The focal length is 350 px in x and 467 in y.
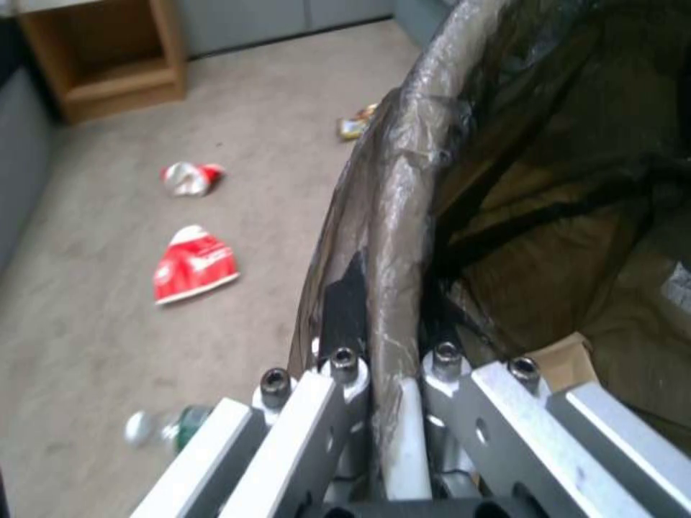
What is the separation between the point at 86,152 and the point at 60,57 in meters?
0.262

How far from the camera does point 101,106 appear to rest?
115.0 cm

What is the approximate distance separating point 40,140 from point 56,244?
36.9cm

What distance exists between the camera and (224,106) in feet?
3.838

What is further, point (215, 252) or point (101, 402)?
point (215, 252)

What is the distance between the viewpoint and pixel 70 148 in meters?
1.039

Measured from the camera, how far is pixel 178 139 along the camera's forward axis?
3.455 feet

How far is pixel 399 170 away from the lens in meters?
0.115

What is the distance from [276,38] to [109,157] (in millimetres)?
791

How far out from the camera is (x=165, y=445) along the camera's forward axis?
532 millimetres

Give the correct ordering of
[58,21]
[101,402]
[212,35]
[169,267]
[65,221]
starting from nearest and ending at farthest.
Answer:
[101,402] < [169,267] < [65,221] < [58,21] < [212,35]

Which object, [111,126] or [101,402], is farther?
[111,126]

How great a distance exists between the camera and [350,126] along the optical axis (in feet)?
3.414

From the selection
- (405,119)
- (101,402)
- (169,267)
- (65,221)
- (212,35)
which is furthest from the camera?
(212,35)

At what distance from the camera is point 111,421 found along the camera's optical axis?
555 mm

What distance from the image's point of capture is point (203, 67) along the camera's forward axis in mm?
1355

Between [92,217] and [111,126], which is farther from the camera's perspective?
[111,126]

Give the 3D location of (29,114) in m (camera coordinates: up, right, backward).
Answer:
(0.306, -0.865, -0.980)

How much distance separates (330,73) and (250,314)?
35.16 inches

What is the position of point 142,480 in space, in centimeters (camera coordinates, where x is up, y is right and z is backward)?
(-23.2, -28.4, -50.2)

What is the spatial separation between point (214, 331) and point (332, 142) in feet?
1.845

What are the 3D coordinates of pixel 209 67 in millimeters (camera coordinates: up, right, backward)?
(556, -512, -1355)

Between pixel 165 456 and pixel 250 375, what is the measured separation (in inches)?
5.82
